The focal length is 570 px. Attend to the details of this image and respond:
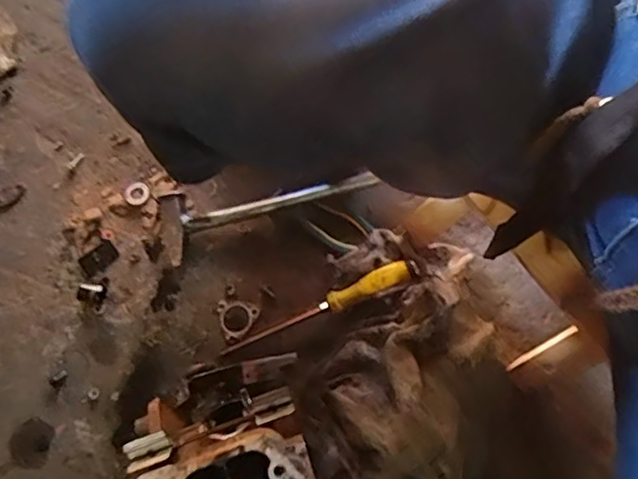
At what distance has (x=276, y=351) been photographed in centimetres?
70.4

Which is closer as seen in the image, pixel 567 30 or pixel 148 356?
pixel 567 30

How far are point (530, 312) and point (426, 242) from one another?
6.26 inches

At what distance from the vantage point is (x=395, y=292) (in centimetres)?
66.8

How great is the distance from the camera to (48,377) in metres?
0.724

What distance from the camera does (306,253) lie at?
0.719m

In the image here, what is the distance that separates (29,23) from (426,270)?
635 mm

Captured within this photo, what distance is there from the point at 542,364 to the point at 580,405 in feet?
0.590

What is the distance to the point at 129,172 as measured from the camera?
0.762m

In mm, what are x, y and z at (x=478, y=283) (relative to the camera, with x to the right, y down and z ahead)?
(202, 54, 714)

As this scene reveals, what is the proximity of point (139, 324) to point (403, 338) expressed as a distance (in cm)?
32.4

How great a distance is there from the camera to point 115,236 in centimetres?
74.8

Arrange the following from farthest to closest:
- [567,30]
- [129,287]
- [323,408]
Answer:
1. [129,287]
2. [323,408]
3. [567,30]

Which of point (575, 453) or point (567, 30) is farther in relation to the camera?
point (575, 453)

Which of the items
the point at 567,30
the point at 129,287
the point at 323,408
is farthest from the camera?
the point at 129,287

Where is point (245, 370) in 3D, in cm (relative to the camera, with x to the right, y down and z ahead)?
(-6.4, 11.6, 53.7)

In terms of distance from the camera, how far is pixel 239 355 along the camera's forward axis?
0.716 metres

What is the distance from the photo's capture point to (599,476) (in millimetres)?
699

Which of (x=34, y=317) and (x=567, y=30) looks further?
(x=34, y=317)

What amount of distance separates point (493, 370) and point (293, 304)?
26.0cm

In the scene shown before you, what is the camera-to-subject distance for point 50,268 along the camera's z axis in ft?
2.451

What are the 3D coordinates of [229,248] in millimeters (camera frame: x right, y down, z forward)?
(-110, 10, 730)

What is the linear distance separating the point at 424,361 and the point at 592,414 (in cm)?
24.3
